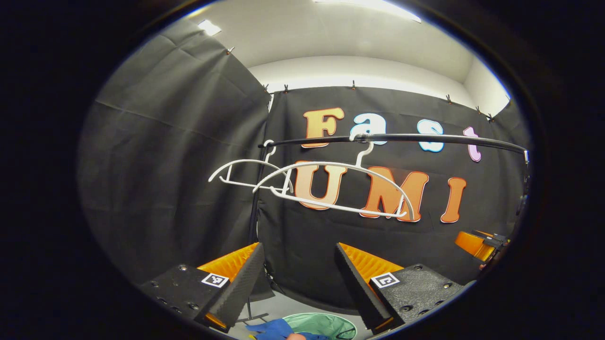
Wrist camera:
How do the dark rail @ x=425, y=138 and the point at x=348, y=153 compare, which is closer to the camera? the dark rail @ x=425, y=138
How do the point at x=259, y=73 and the point at x=201, y=208 compare, which is closer to the camera? the point at x=201, y=208
How do the point at x=253, y=63 and the point at x=249, y=109 compare, which is closer to the camera? the point at x=249, y=109
How do the point at x=342, y=123 and the point at x=360, y=207 compare, which is closer to the camera? the point at x=360, y=207
what's the real distance the point at x=360, y=207 to the dark rail @ x=425, y=138
In millimetres, please. No need to be exact. 604 mm
